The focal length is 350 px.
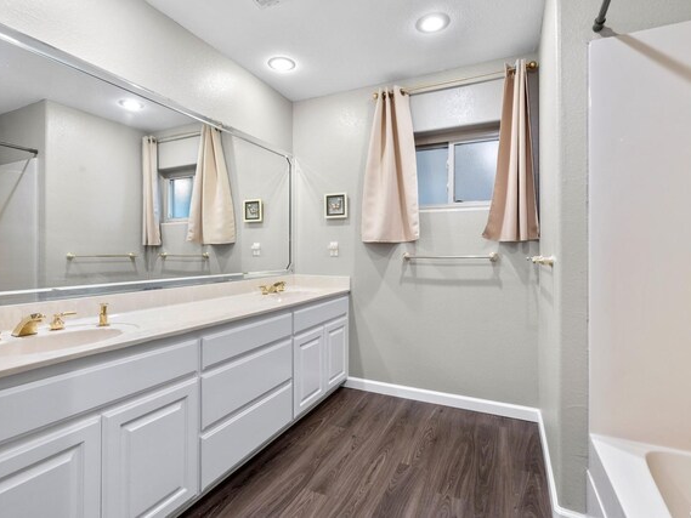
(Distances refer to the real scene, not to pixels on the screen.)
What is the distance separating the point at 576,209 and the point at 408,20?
1.45 meters

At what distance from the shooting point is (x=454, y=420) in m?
2.35

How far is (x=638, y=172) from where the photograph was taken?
121cm

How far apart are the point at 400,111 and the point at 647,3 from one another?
1.52 metres

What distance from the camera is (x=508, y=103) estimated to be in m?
2.30

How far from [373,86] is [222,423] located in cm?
253

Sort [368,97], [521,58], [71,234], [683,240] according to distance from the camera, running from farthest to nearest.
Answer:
[368,97] > [521,58] > [71,234] > [683,240]

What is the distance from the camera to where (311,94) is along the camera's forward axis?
291 centimetres

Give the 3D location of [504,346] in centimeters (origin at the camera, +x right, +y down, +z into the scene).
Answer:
(108, 60, 240)

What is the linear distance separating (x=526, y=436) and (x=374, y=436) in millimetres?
928

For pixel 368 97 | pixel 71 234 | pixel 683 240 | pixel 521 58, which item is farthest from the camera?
pixel 368 97

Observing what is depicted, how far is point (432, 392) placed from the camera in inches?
102

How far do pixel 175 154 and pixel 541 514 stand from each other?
2.59 metres

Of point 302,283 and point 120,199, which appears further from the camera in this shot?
point 302,283

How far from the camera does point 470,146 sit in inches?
102

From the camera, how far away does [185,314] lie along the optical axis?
1666 millimetres

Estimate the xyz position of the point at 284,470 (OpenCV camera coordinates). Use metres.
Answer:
(-0.31, 1.08, 1.78)

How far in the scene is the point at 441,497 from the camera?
5.29 feet

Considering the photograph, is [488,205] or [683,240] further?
[488,205]

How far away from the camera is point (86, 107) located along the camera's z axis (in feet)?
5.26

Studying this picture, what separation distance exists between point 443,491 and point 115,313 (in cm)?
179

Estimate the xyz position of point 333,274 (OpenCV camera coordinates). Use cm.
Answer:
(-10, 13, 291)
